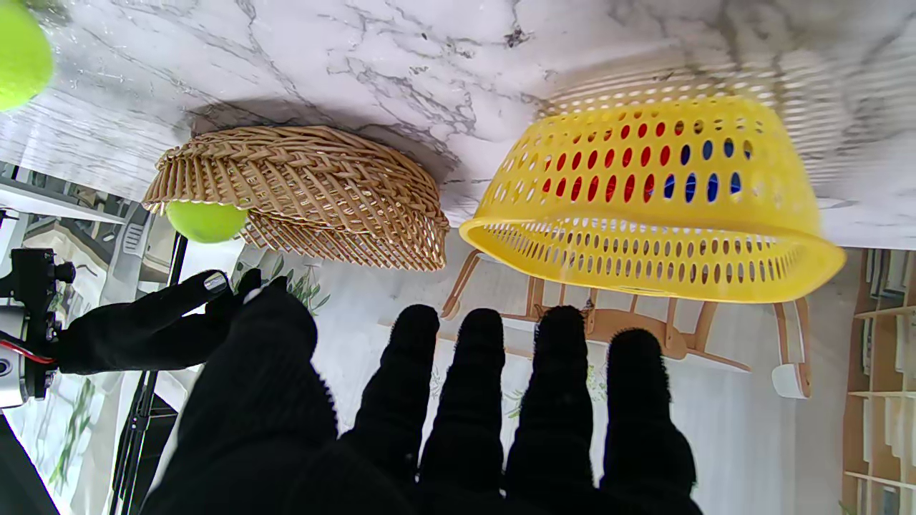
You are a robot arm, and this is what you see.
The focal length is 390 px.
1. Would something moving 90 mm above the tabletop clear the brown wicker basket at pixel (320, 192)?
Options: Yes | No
Yes
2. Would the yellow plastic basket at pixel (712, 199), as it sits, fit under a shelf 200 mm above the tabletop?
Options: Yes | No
Yes
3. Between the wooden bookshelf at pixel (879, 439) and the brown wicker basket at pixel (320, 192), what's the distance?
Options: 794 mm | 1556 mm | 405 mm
794 mm
